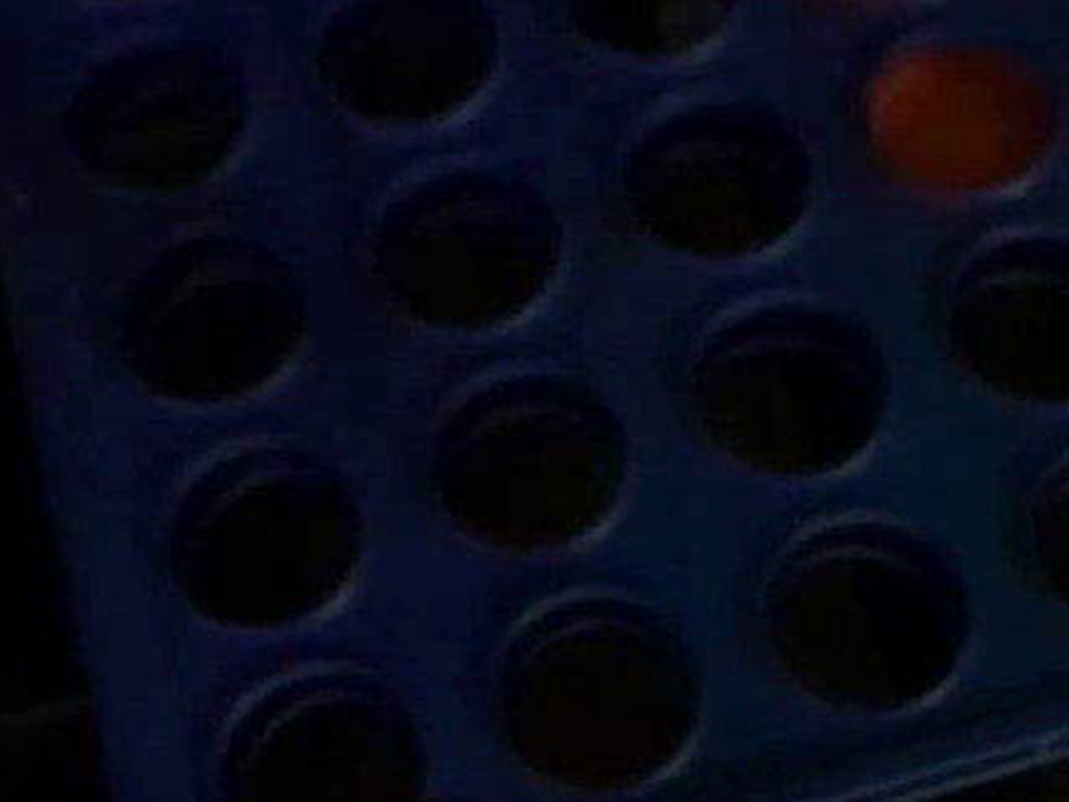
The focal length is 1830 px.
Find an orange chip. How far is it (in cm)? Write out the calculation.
Position in the image: (960, 121)
Endpoints: (867, 121), (1047, 121)
Apparent size = 1047 - 867 = 180 px
Physical size ≈ 2.5 cm
Distance from the camera = focal length * physical size / apparent size = 1830 * 2.5 / 180 = 25.4 cm
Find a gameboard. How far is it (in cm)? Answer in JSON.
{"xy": [885, 253], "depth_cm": 24.4}
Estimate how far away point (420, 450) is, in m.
0.236
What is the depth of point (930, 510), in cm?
23.4
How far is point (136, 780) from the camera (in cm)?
22.3
